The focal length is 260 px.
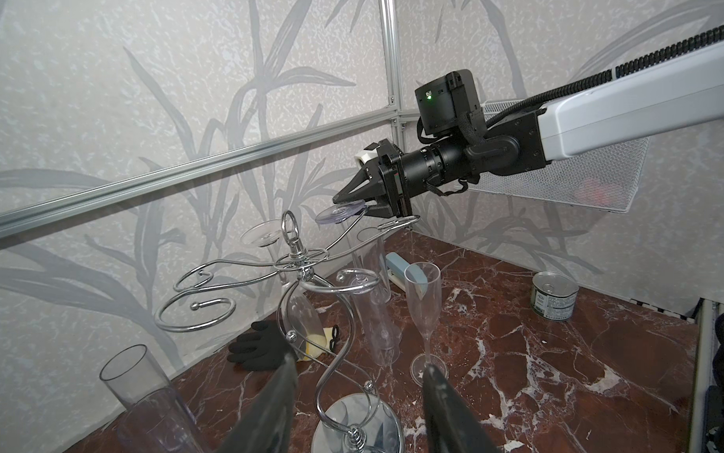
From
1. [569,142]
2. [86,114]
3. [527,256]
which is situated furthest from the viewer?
[527,256]

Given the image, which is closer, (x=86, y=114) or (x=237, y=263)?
(x=86, y=114)

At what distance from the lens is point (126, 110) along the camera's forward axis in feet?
1.552

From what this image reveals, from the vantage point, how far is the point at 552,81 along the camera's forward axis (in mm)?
576

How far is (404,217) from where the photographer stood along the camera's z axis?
0.388 meters

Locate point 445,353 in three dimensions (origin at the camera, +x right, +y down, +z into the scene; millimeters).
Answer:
(162, 233, 519)

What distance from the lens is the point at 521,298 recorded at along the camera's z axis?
1.988 feet

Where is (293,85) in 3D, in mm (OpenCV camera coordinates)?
(-172, -330, 665)

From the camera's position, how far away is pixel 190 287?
1.896 feet

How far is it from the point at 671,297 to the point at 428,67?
75.5 cm

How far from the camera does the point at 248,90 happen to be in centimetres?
60.0

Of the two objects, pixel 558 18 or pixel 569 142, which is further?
pixel 558 18

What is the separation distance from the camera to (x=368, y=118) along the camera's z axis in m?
0.807

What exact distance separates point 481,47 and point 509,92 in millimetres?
122

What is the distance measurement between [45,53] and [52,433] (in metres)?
0.632

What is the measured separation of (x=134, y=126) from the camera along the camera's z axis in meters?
0.485

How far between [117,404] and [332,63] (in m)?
0.902

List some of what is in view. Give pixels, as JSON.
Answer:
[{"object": "clear wine glass", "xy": [341, 212]}, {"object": "chrome wine glass rack", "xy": [301, 275]}]
